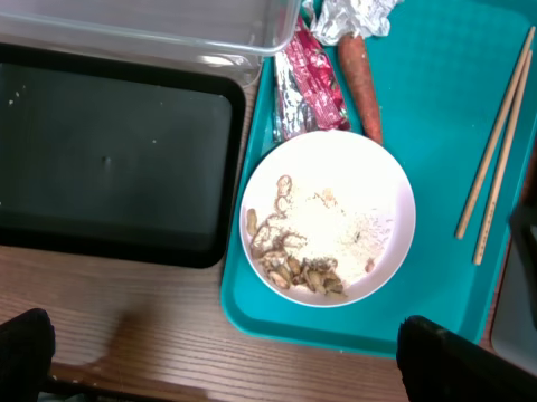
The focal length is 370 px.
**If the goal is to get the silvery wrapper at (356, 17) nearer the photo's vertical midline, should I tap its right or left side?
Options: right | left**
right

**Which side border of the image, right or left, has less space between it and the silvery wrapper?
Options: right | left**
right

